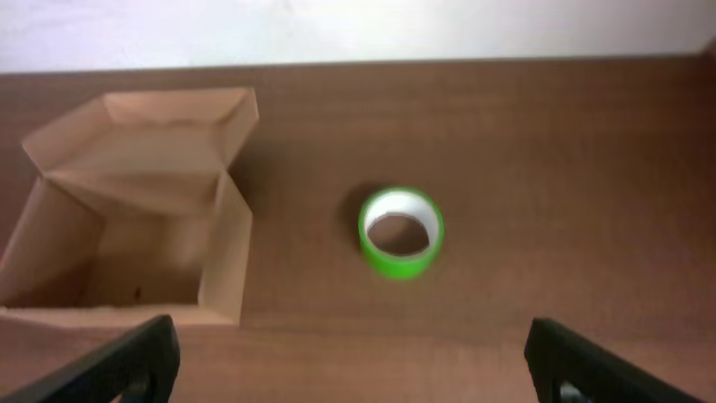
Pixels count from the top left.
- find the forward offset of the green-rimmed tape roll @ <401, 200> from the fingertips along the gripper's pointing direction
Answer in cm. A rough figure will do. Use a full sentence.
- The remaining forward travel before the fingers are even with the green-rimmed tape roll @ <401, 200> is 31 centimetres.
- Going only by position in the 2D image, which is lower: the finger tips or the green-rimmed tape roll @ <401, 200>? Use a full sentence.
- The finger tips are lower in the 2D image.
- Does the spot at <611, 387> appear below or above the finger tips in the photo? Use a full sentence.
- The spot at <611, 387> appears below the finger tips in the photo.
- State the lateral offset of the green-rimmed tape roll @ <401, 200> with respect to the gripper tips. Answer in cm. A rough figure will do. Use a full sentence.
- The lateral move that lines the hand up with the green-rimmed tape roll @ <401, 200> is 5 centimetres right.
